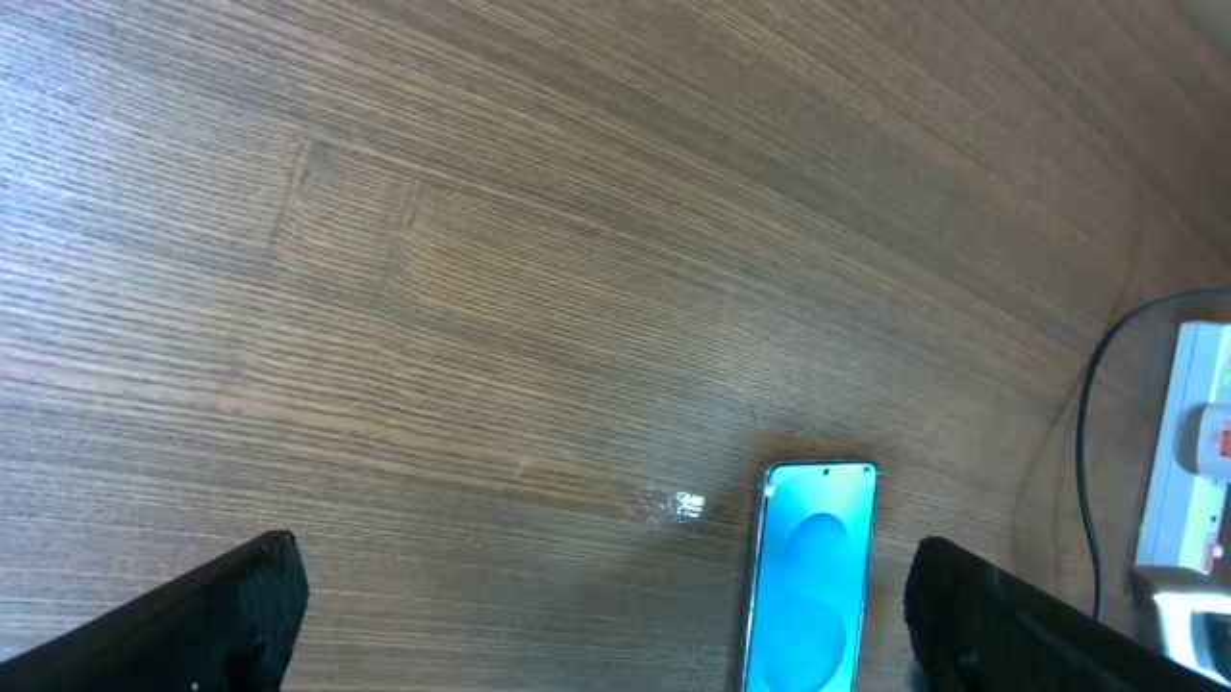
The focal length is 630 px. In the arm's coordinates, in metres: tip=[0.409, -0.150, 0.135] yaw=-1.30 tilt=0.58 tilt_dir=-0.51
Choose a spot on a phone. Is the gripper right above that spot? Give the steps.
Phone: pixel (810, 550)
Going straight down, the gripper lands at: (445, 416)
Error right in the image ≈ 0.169 m
Error up in the image ≈ -0.074 m
Image right, in the arm's axes = (cos(yaw), sin(yaw)) = (cos(-1.30), sin(-1.30)) = (0.267, -0.964)
Image up, in the arm's axes = (-sin(yaw), cos(yaw)) = (0.964, 0.267)
Move = error right × image right + error up × image up = 0.169 × (0.267, -0.964) + (-0.074) × (0.964, 0.267) = (-0.026, -0.183) m
Target = tip + move = (0.409, -0.150) + (-0.026, -0.183) = (0.383, -0.333) m
Distance to move = √((-0.026)² + (-0.183)²) = 0.185 m
Lined up (within 0.02 m)? 0.185 ≥ 0.02, so no
